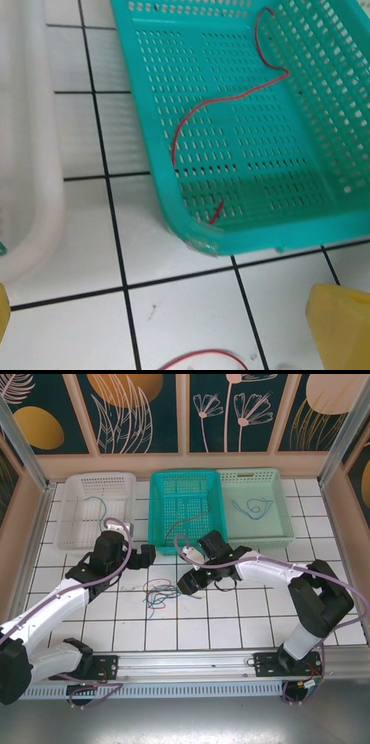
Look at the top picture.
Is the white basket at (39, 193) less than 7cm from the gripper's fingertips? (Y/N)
N
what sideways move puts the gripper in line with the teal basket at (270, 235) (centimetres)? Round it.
6cm right to line up with the teal basket at (270, 235).
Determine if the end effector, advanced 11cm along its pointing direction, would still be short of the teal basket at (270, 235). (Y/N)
N
